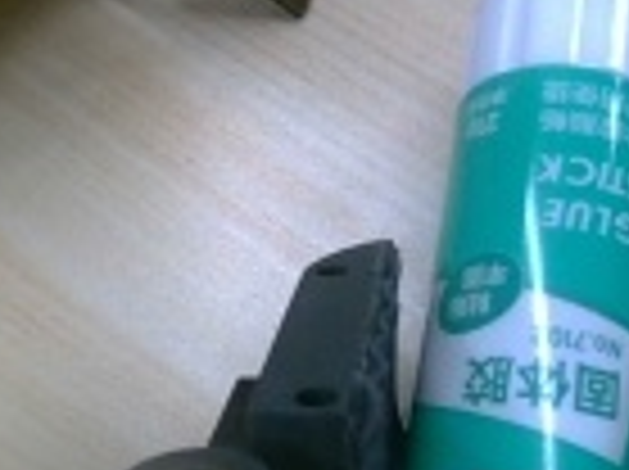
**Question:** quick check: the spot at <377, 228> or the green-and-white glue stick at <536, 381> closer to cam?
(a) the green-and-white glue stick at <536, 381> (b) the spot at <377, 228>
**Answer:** (a) the green-and-white glue stick at <536, 381>

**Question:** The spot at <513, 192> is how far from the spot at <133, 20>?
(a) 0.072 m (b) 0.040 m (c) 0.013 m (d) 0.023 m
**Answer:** (a) 0.072 m

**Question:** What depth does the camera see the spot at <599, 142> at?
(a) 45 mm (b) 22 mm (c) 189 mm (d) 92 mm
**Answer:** (d) 92 mm

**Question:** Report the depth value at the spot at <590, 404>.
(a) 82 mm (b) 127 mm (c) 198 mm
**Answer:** (a) 82 mm

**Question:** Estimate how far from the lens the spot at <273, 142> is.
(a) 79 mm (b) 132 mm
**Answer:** (b) 132 mm

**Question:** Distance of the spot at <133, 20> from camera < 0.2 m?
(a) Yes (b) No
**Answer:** (a) Yes

